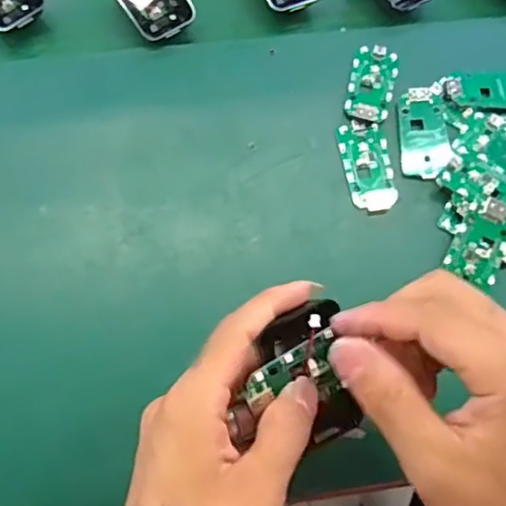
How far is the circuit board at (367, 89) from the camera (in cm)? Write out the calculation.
Opposite edges: (379, 45), (364, 122)
True size ≈ 5.5 cm
Size in pixels = √((379 - 364)² + (122 - 45)²) = 78 px
Focal length ≈ 610 px
Depth = focal length · true size / size in pixels = 610 · 5.5 / 78 = 43.0 cm
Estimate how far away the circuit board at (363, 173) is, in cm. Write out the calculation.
Opposite edges: (357, 122), (378, 214)
True size ≈ 6.1 cm
Size in pixels = √((378 - 357)² + (214 - 122)²) = 94 px
Depth = focal length · true size / size in pixels = 610 · 6.1 / 94 = 39.6 cm
